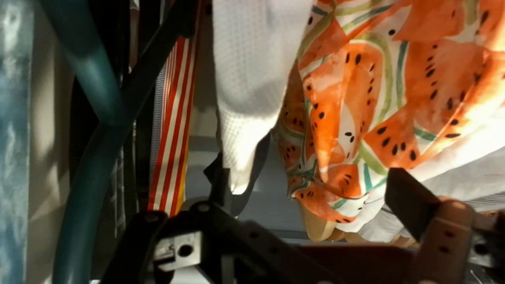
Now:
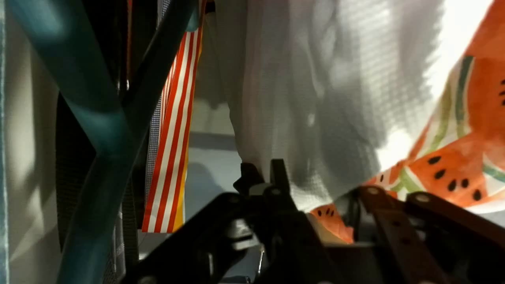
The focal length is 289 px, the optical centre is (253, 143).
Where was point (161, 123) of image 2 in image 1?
[163, 120]
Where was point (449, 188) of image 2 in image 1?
[393, 153]
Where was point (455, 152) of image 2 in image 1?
[396, 122]
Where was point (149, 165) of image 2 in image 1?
[152, 157]
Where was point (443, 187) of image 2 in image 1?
[389, 153]
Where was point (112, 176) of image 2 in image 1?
[109, 138]
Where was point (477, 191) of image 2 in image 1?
[412, 151]
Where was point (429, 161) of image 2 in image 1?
[378, 132]
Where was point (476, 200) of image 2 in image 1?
[413, 160]
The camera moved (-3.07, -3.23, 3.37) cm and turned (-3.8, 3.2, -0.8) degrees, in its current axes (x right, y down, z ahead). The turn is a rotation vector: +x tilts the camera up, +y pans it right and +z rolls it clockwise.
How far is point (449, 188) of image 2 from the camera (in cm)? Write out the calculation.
Same point in image 1: (393, 153)
Lens distortion: small
With the camera's turn undone = (393, 153) rotated by (3.8, -3.2, 0.8) degrees = (374, 136)
Disparity in x = 374 − 449 = -75 px
Pixels from centre = 374 − 253 = 121 px
Depth = (focal length × move right − pixels from centre × move ahead) ÷ disparity = (289 × (-3.07) − 121 × 3.37) ÷ (-75) = (-887.23 − 407.77) ÷ (-75) = -1295 ÷ (-75) = 17.3 cm
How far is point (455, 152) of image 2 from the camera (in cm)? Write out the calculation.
Same point in image 1: (396, 122)
Lens distortion: small
With the camera's turn undone = (396, 122) rotated by (3.8, -3.2, 0.8) degrees = (378, 105)
Disparity in x = 378 − 455 = -77 px
Pixels from centre = 378 − 253 = 125 px
Depth = (focal length × move right − pixels from centre × move ahead) ÷ disparity = (289 × (-3.07) − 125 × 3.37) ÷ (-77) = (-887.23 − 421.25) ÷ (-77) = -1308.48 ÷ (-77) = 17.0 cm
